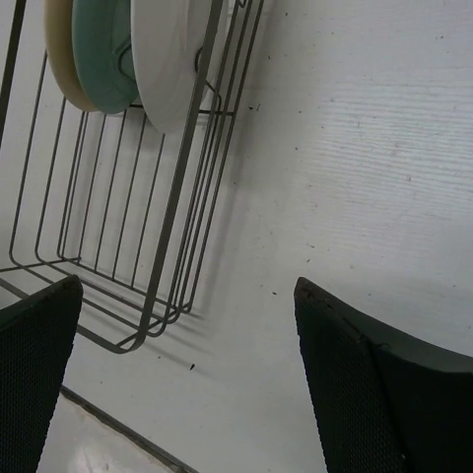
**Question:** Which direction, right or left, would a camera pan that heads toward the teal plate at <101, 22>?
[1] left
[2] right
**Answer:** 1

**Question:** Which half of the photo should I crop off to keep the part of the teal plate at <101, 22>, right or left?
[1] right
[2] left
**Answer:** 1

